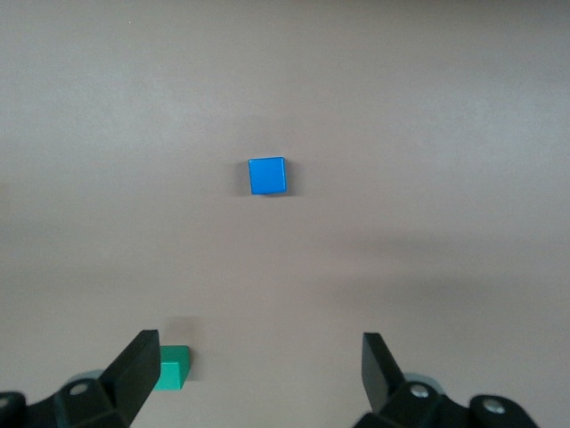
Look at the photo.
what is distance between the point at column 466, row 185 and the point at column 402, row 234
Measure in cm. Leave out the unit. 12.7
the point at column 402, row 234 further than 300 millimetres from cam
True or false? true
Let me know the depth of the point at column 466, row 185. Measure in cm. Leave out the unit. 54.2
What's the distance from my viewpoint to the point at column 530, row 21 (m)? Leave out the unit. 0.504
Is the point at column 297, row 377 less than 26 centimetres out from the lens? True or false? false
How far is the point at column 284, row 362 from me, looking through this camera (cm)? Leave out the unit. 58.8
